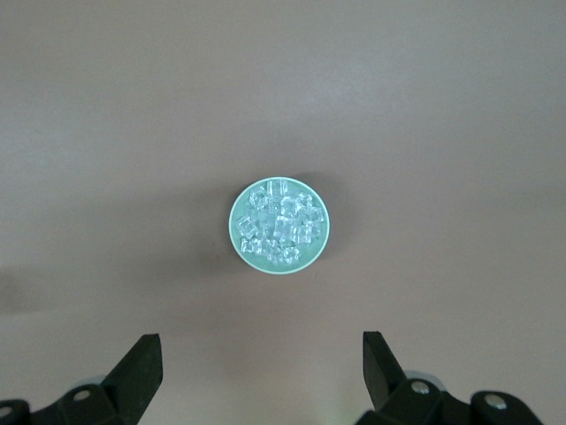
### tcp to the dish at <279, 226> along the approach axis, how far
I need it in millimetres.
~307mm

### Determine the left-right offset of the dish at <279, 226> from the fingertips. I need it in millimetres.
6mm to the right

